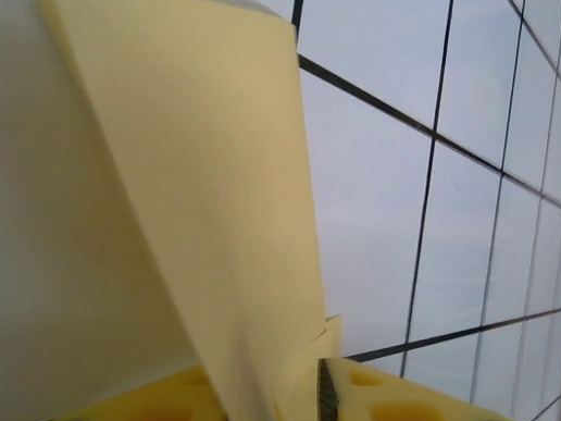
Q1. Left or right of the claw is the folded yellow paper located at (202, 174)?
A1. left

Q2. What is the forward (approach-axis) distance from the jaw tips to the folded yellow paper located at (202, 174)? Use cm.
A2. about 3.2 centimeters

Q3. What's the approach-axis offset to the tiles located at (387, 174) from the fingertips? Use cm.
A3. about 9.7 centimeters

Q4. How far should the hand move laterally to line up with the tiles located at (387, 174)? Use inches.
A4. 1.7 inches right

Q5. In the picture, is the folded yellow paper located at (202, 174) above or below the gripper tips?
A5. above

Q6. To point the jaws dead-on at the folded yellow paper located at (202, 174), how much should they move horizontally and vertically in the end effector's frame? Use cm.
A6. 2.0 centimeters left / 3.5 centimeters up

